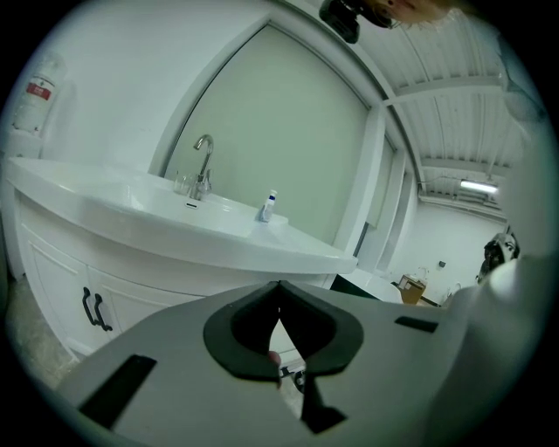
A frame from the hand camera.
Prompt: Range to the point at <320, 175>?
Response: 107.7 centimetres

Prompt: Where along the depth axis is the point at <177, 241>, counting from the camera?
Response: 14.9 centimetres

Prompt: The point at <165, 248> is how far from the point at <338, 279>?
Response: 59.1 centimetres

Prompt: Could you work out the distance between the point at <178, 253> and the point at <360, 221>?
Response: 150.7 centimetres

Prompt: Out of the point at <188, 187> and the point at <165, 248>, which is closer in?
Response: the point at <165, 248>

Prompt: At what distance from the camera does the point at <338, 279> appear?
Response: 50.9 centimetres

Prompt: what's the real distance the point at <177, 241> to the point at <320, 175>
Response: 114.2 centimetres

